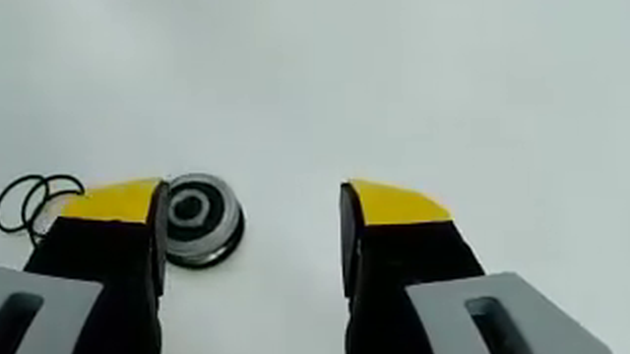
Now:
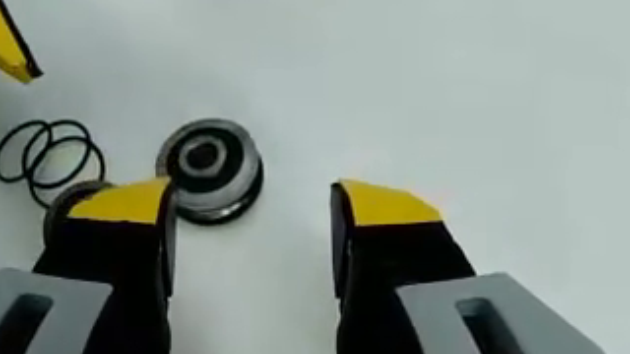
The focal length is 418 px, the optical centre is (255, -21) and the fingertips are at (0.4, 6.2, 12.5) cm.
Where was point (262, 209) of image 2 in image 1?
[246, 253]
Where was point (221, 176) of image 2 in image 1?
[205, 225]
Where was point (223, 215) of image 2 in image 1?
[209, 259]
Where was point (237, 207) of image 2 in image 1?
[222, 251]
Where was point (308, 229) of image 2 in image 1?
[293, 266]
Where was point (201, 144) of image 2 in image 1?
[186, 197]
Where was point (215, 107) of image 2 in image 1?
[196, 152]
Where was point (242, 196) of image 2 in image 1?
[226, 241]
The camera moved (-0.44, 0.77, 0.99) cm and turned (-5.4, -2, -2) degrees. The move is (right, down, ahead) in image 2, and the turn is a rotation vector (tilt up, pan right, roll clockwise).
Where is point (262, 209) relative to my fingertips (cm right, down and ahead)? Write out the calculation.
Same point in image 1: (246, 253)
Lens distortion: too large to triangulate
Estimated depth ≈ 14.8 cm
Right of the camera ≈ 0.3 cm
Down from the camera ≈ 9.1 cm
From the fingertips = (right, down, depth) - fingertips = (0.3, 9.1, 14.8) - (0.4, 6.2, 12.5) = (-0.1, 2.9, 2.3) cm
Between the fingers? no
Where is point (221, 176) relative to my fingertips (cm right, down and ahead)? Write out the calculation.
Same point in image 1: (205, 225)
Lens distortion: too large to triangulate
Estimated depth ≈ 14.4 cm
Right of the camera ≈ -1.3 cm
Down from the camera ≈ 7.4 cm
From the fingertips = (right, down, depth) - fingertips = (-1.3, 7.4, 14.4) - (0.4, 6.2, 12.5) = (-1.7, 1.2, 1.9) cm
Between the fingers? no
